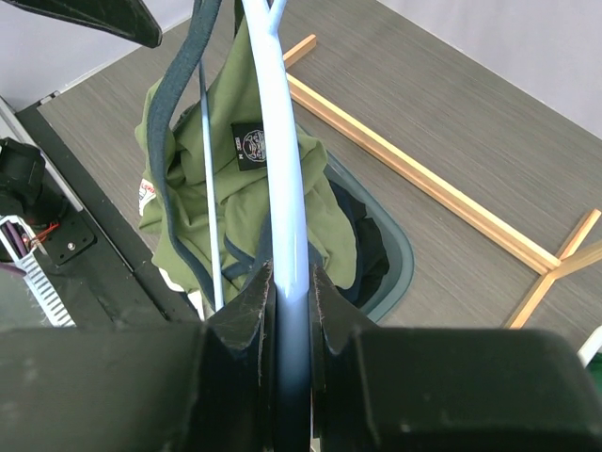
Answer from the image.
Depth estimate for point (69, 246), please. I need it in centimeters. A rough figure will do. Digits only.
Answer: 57
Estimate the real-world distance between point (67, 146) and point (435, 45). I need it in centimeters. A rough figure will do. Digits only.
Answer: 75
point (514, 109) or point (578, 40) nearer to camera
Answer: point (578, 40)
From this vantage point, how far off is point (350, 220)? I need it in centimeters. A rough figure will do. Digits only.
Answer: 45
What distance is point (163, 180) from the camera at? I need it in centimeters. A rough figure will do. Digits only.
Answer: 28
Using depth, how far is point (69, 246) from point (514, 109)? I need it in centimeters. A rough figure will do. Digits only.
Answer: 81
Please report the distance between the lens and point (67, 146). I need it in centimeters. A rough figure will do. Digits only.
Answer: 67
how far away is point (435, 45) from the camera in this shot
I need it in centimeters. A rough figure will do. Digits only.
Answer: 75
